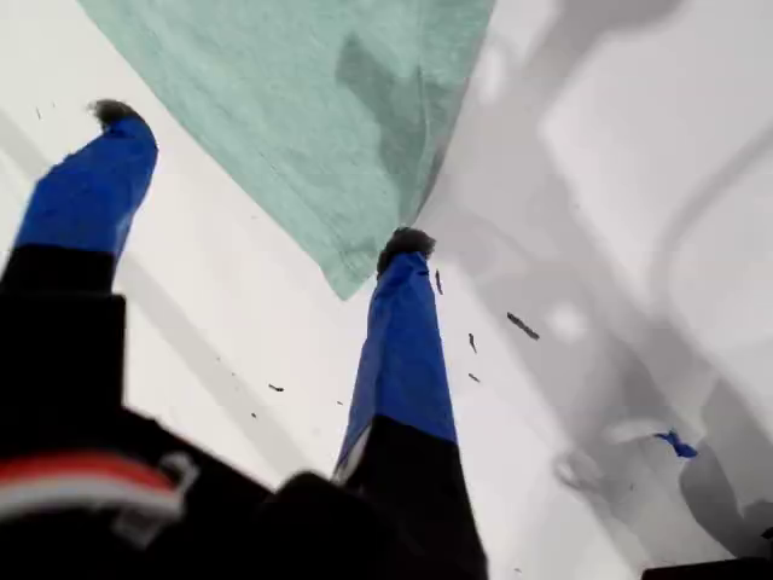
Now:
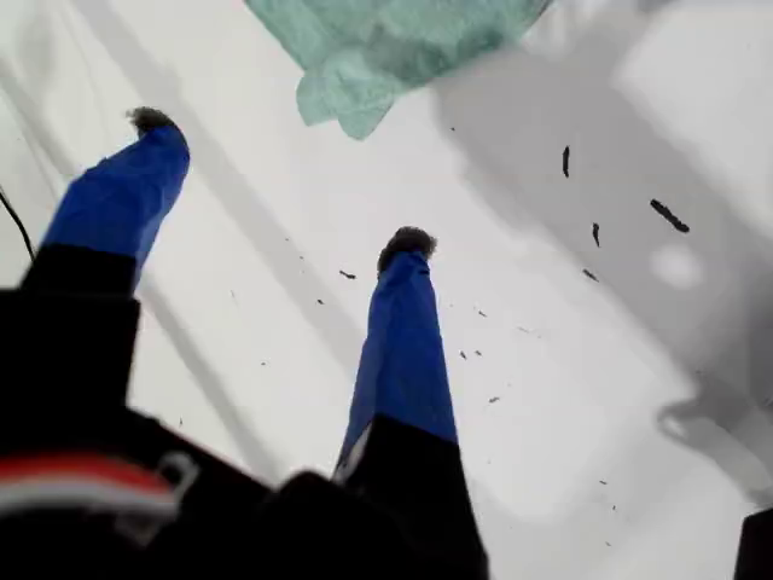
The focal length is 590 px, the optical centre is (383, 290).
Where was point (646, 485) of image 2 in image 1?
[551, 564]
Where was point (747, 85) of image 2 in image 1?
[559, 224]
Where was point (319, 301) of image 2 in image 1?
[253, 415]
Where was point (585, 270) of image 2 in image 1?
[469, 374]
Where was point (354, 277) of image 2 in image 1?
[282, 389]
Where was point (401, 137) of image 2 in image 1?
[307, 269]
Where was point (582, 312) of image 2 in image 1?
[473, 410]
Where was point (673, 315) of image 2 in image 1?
[543, 409]
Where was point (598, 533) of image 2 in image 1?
out of view
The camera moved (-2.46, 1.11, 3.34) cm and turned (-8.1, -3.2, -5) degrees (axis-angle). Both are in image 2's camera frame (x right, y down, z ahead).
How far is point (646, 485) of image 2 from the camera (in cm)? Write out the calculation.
Match in image 1: (551, 564)
Lens distortion: small
Corrected for the turn = (551, 564) rotated by (8.1, 3.2, 5) degrees = (557, 486)
Shift in x = 557 - 646 = -89 px
Pixels from centre = 557 - 383 = 174 px
Depth = (focal length * move right - pixels from centre * move ahead) / shift = (590 * (-2.46) - 174 * 3.34) / (-89) = (-1451.4 - 581.16) / (-89) = -2032.56 / (-89) = 22.8 cm
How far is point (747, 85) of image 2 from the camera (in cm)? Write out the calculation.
Match in image 1: (559, 224)
Lens distortion: small
Corrected for the turn = (559, 224) rotated by (8.1, 3.2, 5) degrees = (610, 154)
Shift in x = 610 - 747 = -137 px
Pixels from centre = 610 - 383 = 227 px
Depth = (focal length * move right - pixels from centre * move ahead) / shift = (590 * (-2.46) - 227 * 3.34) / (-137) = (-1451.4 - 758.18) / (-137) = -2209.58 / (-137) = 16.1 cm
